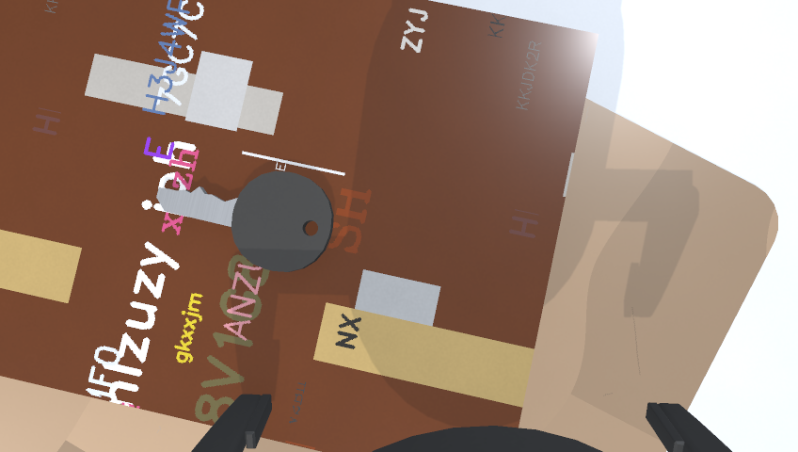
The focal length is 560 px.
[request] Operator question: is the key on the right of the gripper? True or false?
[reply] False.
[request] How much must you move, and which ways, to put your fingers on the book (m)? Use a full sentence.
[reply] Expressed in the hand's own frame, the displacement to the book is 0.034 metres left, 0.073 metres up and 0.027 metres forward.
[request] What's the along-axis gap between the gripper tips and the key (m)? Use a full sentence.
[reply] Only counting the approach direction, the key is forward of the fingertip plane by 0.014 metres.
[request] Using the camera on the wrist, should the hand be nudged up or down to point right at the point at (100, 437)? Use a full sentence.
[reply] In the camera picture, the jaws need to travel toward the point at (100, 437) by going down.
[request] Quick one: depth of the point at (100, 437) (m)? Use a full sentence.
[reply] The distance from the camera to the point at (100, 437) is 0.166 metres.
